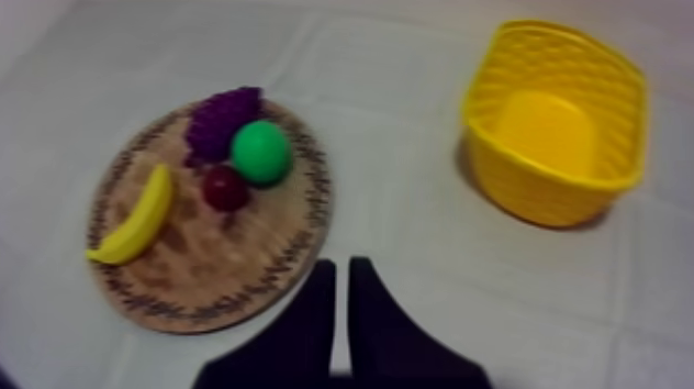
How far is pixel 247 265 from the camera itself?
1.364 feet

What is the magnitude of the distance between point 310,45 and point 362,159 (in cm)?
22.4

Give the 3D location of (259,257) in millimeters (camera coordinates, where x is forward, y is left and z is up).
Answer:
(419, 87, -63)

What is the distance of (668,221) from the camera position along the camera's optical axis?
0.388 meters

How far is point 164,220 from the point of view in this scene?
45.1 cm

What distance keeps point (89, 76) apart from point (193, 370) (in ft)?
1.825

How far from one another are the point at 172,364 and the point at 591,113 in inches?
21.77

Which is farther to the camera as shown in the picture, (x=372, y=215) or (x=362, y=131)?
(x=362, y=131)

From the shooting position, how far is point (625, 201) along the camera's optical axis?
1.341ft

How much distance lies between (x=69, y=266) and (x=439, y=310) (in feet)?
1.420

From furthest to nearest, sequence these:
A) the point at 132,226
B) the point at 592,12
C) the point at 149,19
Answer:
1. the point at 149,19
2. the point at 592,12
3. the point at 132,226

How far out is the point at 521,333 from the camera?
0.353m

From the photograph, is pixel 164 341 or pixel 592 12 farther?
pixel 592 12

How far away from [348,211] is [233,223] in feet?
0.409

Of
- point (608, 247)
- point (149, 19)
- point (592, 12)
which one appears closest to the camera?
point (608, 247)

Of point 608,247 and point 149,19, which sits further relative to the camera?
point 149,19

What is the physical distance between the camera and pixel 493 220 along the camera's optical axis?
418 mm

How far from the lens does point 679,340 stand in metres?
0.318

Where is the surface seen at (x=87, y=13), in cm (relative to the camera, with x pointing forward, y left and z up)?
(76.8, 58.7, 40.4)

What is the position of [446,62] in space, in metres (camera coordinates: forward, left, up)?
(0.548, -0.134, 0.179)

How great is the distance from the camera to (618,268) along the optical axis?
371 mm

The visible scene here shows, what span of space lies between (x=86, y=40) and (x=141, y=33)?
153 mm

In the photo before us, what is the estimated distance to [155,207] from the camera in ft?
1.421
